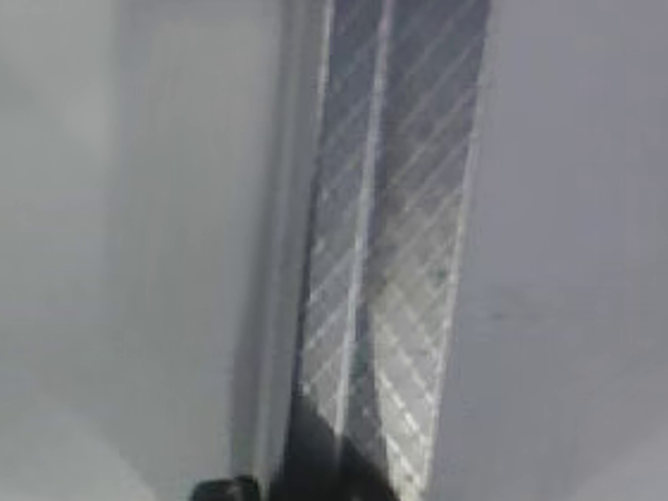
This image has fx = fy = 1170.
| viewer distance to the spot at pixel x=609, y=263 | 4.7 in. |
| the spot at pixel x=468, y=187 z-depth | 4.5 in. |
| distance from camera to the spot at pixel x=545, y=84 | 4.4 in. |
